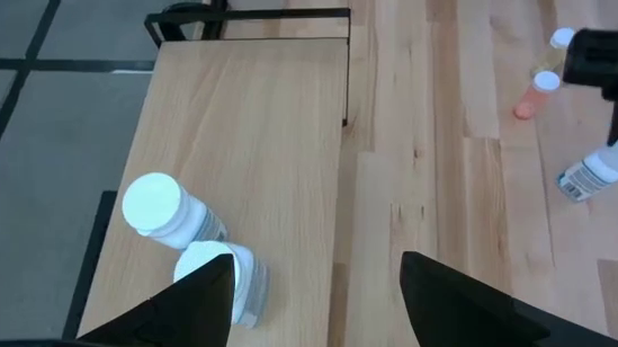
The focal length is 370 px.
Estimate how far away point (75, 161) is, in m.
1.485
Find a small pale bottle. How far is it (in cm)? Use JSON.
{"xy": [546, 80], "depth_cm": 41.0}
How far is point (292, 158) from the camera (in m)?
0.320
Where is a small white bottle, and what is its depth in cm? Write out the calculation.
Pixel: (611, 162)
Edges: (595, 151), (615, 181)
Apparent size = √((615 - 595)² + (181 - 151)²) = 36 px
Real size ≈ 3.5 cm
Distance = focal length × real size / apparent size = 370 × 3.5 / 36 = 36.0 cm
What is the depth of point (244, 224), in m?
0.303
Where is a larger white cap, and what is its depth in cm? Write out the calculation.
Pixel: (153, 195)
Edges: (129, 223), (173, 179)
Apparent size = √((173 - 129)² + (223 - 179)²) = 62 px
Real size ≈ 3.8 cm
Distance = focal length × real size / apparent size = 370 × 3.8 / 62 = 22.7 cm
